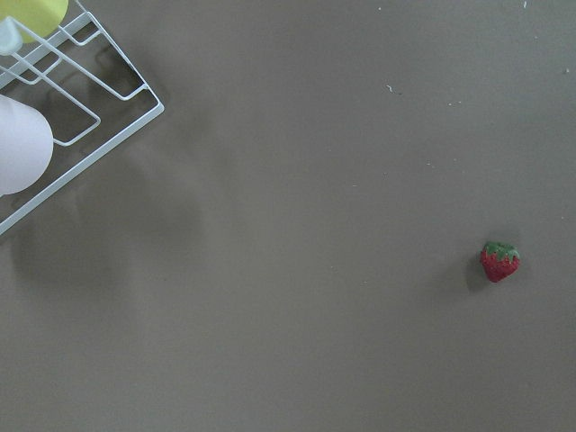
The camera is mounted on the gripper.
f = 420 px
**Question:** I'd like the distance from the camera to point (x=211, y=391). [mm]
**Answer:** 378

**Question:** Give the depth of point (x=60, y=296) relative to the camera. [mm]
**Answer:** 396

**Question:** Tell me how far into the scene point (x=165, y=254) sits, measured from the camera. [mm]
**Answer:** 398

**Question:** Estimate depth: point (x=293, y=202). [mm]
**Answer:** 401

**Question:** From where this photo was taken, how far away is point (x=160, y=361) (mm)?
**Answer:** 384

